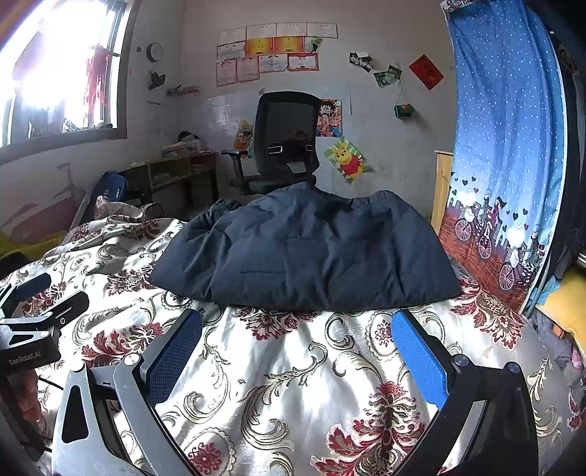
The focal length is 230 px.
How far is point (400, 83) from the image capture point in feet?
4.997

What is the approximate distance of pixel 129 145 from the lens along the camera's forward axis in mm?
1114

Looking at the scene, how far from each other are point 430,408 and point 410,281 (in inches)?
7.37

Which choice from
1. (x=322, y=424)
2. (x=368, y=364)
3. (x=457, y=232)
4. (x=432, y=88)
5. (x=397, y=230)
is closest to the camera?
(x=322, y=424)

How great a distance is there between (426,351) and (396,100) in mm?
2286

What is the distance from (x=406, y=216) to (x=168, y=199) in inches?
75.30

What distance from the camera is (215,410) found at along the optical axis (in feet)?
0.675

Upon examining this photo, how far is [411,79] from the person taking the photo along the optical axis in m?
1.484

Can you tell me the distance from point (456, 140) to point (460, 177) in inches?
7.01

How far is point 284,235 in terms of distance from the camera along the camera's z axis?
356 mm

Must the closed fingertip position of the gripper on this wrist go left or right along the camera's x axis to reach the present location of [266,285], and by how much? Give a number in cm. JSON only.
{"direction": "left", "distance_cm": 4.2}

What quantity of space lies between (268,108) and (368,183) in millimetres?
1319

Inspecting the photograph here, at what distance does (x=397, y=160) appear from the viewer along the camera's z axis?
1878mm

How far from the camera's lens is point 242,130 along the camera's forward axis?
1.824 metres

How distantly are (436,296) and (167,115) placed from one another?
2.236 meters

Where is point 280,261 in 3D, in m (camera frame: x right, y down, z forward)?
(-0.022, 0.020, 0.329)

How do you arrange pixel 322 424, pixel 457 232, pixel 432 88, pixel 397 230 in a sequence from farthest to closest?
pixel 432 88
pixel 457 232
pixel 397 230
pixel 322 424

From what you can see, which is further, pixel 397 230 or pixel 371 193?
pixel 371 193

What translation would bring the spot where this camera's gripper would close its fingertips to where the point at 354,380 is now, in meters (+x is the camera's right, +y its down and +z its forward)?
(0.074, 0.131, 0.110)

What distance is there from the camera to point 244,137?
72.96 inches

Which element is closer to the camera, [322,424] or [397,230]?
[322,424]

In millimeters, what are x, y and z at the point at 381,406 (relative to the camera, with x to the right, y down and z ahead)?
(100, 183, 196)

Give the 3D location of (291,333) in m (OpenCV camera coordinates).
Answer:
(-0.005, 0.131, 0.323)

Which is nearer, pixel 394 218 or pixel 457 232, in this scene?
pixel 394 218

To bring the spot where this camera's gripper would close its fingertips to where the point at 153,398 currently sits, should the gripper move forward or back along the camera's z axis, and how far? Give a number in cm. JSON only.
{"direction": "back", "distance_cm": 7.2}

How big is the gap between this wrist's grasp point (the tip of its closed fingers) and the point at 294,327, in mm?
225

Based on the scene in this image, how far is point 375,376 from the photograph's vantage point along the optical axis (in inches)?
9.37
